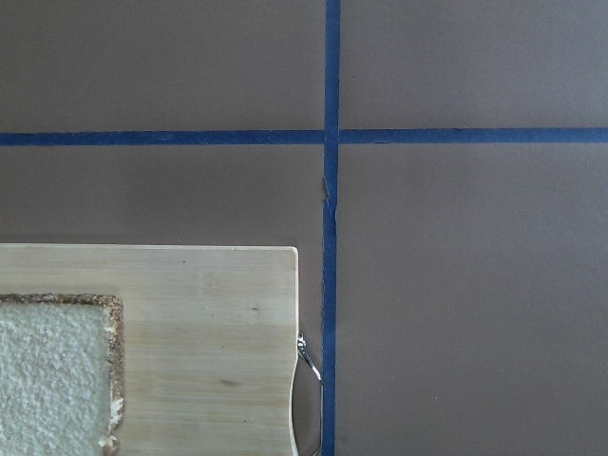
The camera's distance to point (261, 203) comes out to 32.3 centimetres.
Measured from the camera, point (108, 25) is 32.0 centimetres away.
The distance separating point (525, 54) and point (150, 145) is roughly 27.5 centimetres.
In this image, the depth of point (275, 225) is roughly 32.4 centimetres.
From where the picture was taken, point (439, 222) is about 31.7 centimetres away.
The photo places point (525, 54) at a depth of 30.4 centimetres.
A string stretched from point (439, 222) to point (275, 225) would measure 11.8 centimetres.
